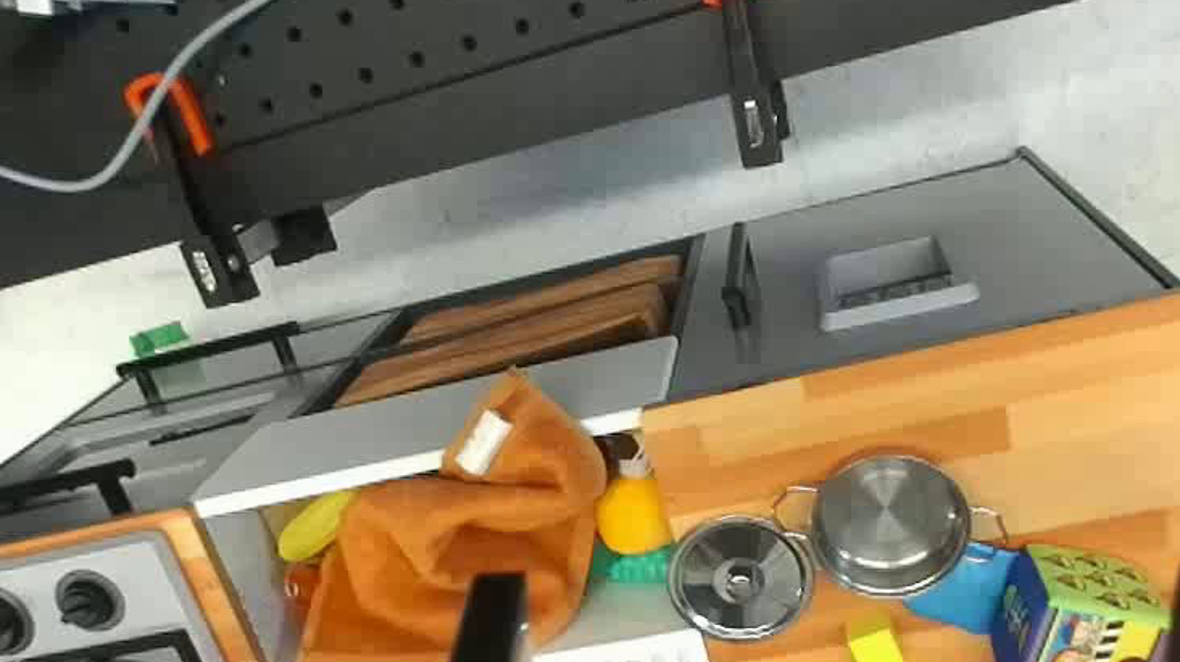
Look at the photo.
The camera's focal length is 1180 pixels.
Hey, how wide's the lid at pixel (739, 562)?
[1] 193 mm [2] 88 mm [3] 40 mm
[2]
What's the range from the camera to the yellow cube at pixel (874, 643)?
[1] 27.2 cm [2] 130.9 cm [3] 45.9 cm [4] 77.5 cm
[4]
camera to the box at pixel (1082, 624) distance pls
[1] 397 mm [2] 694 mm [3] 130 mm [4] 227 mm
[2]
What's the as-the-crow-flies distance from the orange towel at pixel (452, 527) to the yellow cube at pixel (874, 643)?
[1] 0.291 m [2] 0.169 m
[1]
